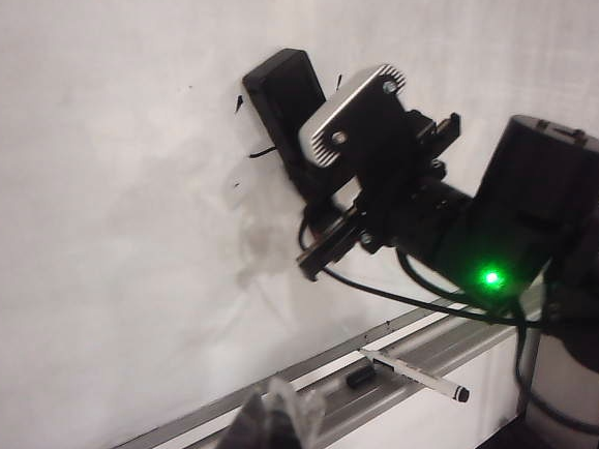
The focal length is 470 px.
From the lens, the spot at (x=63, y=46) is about twenty-nine centimetres away.
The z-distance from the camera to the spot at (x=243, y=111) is thirty-seven centimetres.
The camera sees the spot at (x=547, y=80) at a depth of fifty-nine centimetres.
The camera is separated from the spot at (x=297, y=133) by thirty-seven centimetres.
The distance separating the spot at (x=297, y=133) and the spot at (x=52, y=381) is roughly twenty-six centimetres.
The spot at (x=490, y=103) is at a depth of fifty-four centimetres.
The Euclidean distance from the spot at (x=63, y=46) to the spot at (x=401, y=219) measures twenty-four centimetres.
